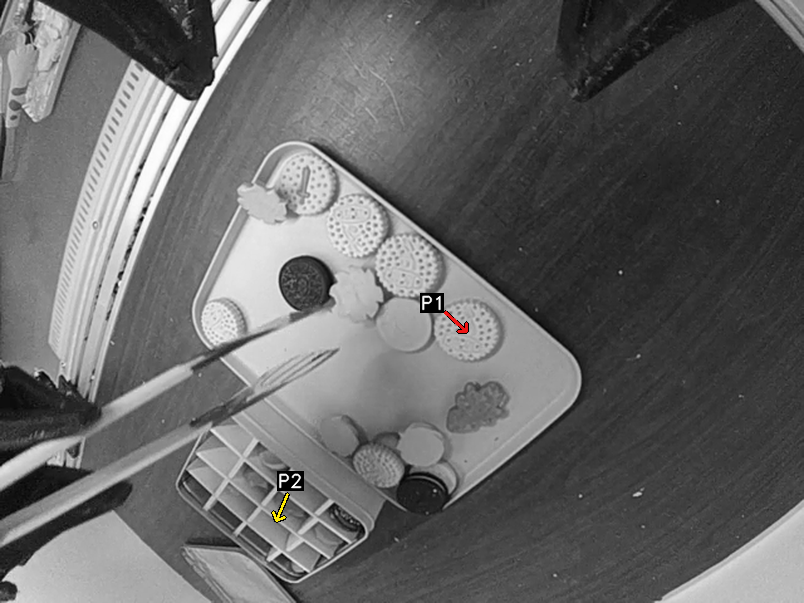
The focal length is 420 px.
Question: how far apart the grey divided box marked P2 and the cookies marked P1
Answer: ~312 mm.

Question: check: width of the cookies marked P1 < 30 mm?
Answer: No.

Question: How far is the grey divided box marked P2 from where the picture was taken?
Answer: ~413 mm.

